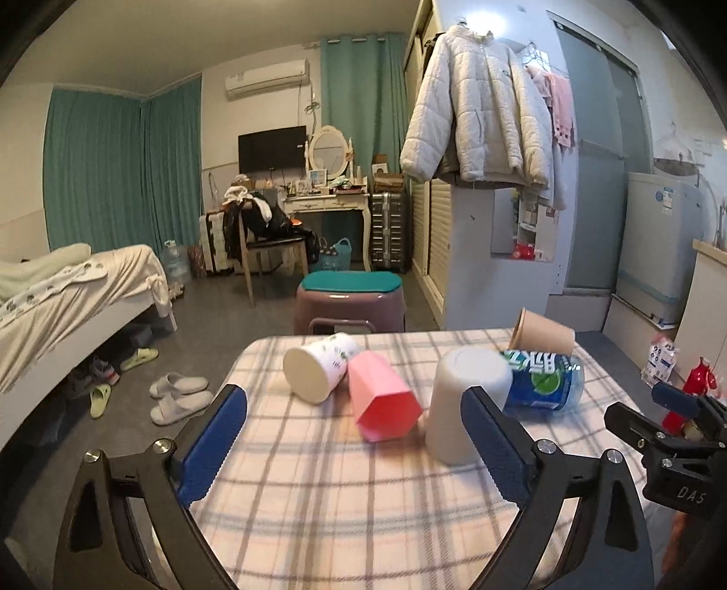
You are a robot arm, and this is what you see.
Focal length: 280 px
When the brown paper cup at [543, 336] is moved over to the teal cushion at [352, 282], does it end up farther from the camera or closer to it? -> farther
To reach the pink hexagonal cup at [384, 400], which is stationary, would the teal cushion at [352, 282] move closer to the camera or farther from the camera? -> closer
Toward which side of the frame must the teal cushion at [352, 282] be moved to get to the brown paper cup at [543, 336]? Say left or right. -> right
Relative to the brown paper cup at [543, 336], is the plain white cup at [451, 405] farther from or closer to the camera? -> closer
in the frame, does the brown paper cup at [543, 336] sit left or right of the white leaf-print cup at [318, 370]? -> right
